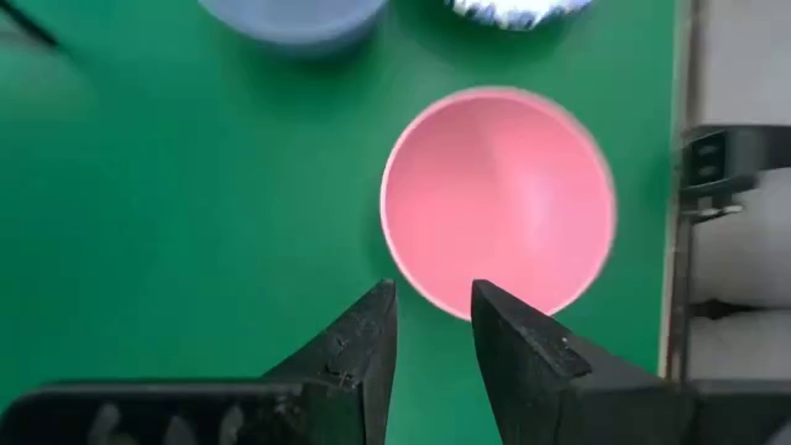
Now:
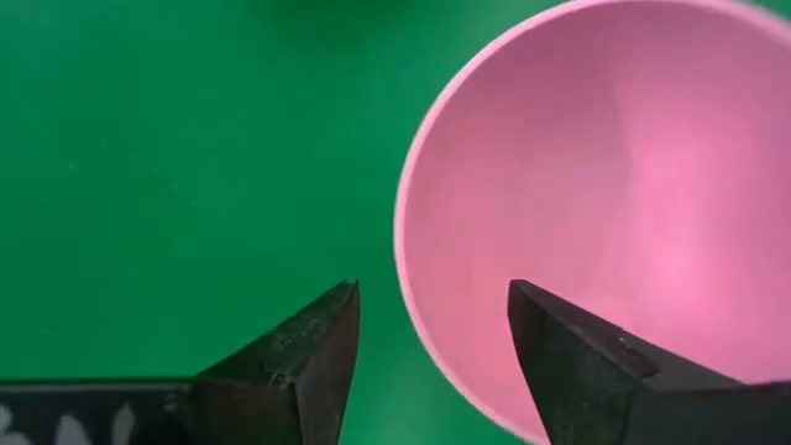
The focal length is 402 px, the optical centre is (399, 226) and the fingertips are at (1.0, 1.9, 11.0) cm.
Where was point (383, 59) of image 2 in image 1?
[355, 123]
